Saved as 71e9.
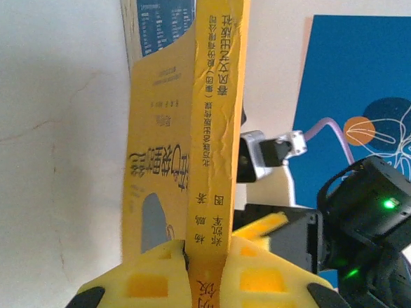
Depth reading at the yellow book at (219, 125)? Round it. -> ~8 cm
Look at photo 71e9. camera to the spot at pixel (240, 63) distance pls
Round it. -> ~8 cm
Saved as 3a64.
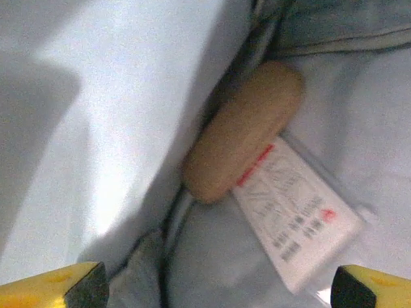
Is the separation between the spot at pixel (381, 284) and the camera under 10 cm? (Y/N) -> Y
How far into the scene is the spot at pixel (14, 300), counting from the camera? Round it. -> ~7 cm
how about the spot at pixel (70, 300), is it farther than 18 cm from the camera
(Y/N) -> N
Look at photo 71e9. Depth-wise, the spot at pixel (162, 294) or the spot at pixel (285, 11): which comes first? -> the spot at pixel (162, 294)
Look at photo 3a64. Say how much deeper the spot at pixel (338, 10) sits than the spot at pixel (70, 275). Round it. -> ~17 cm
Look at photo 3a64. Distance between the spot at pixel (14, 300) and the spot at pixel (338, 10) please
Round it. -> ~28 cm
